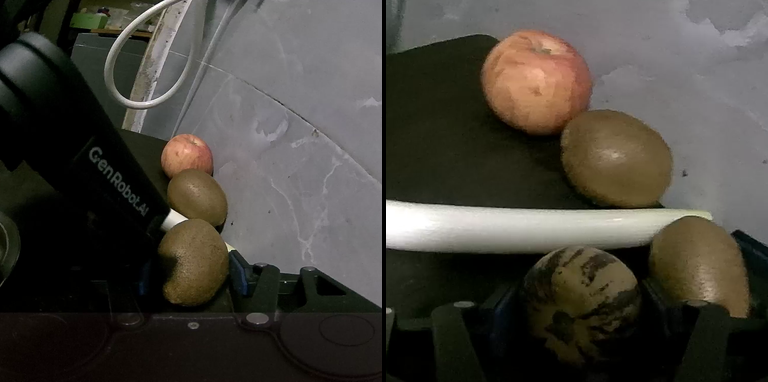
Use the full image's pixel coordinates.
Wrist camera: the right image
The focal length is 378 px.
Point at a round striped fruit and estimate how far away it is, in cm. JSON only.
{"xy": [582, 290], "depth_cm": 11.2}
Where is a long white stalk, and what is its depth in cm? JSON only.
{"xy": [422, 219], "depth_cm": 13.0}
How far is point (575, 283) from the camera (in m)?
0.113
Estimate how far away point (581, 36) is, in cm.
25.8
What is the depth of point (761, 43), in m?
0.173
